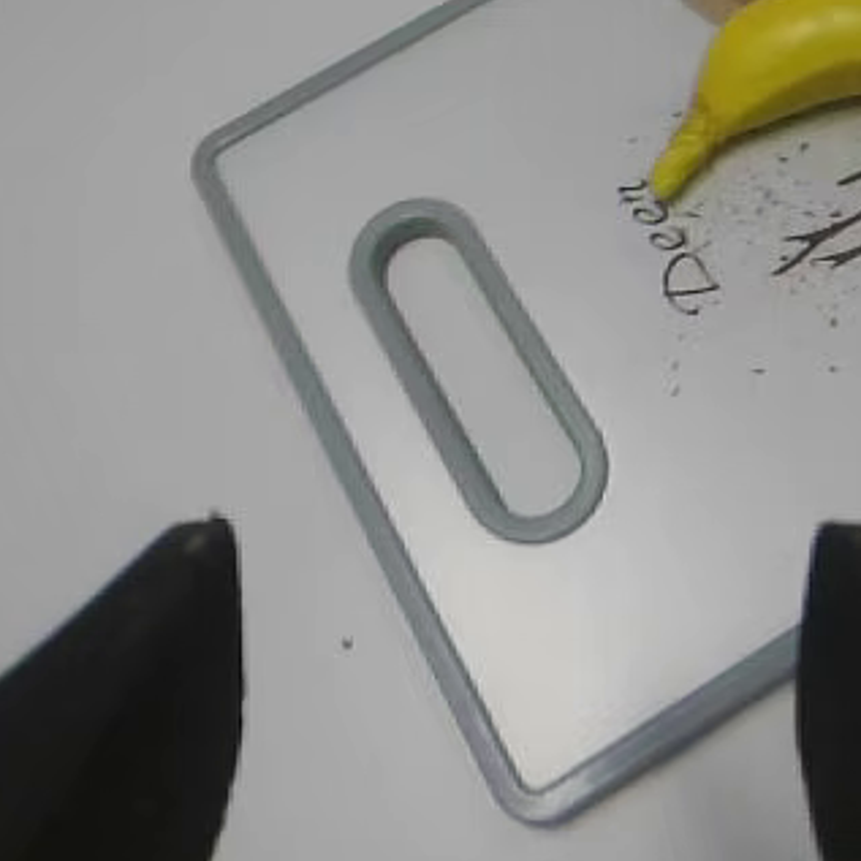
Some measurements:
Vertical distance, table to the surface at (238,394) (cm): 0.0
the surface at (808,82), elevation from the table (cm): 2.6
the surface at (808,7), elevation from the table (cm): 3.5
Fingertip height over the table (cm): 23.1
